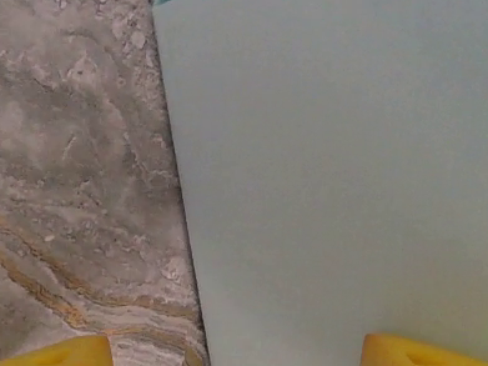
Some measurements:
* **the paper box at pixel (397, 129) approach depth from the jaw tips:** 12 mm
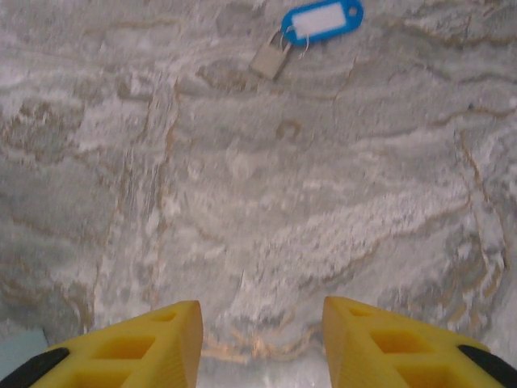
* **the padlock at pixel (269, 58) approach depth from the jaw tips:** 139 mm
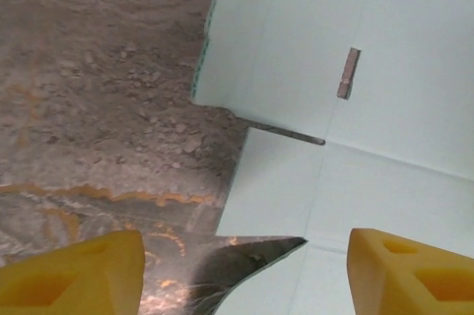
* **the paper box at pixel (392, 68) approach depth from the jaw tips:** 82 mm
